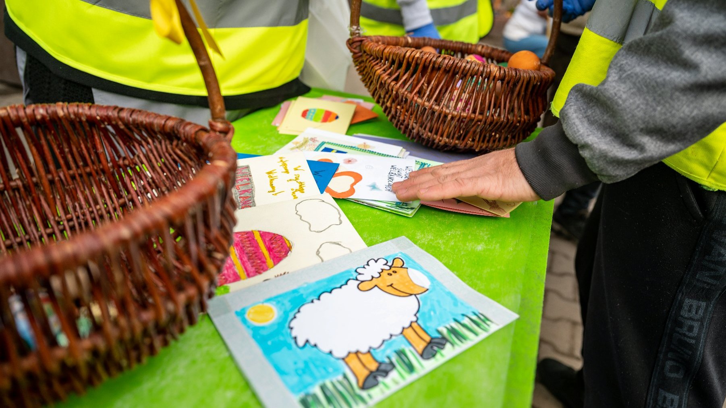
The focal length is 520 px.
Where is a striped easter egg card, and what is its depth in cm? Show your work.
Position in the image: (316, 116)
Endpoints: (282, 119), (354, 112)
Span in pixels = √((354 - 282)² + (119 - 112)²) = 72 px
True span ≈ 12.8 cm
Depth = focal length × true span / span in pixels = 520 × 12.8 / 72 = 92.4 cm
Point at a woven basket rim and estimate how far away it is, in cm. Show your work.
Position in the image: (449, 62)
Endpoints: (348, 40), (553, 76)
Span in pixels = √((553 - 348)² + (76 - 40)²) = 208 px
True span ≈ 28.5 cm
Depth = focal length × true span / span in pixels = 520 × 28.5 / 208 = 71.2 cm
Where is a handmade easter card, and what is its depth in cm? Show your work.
Position in the image: (285, 240)
Endpoints: (224, 262), (346, 217)
Span in pixels = √((346 - 224)² + (262 - 217)²) = 130 px
True span ≈ 14.7 cm
Depth = focal length × true span / span in pixels = 520 × 14.7 / 130 = 58.8 cm
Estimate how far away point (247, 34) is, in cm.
83.9
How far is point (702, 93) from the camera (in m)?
0.494
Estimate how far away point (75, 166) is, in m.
0.546
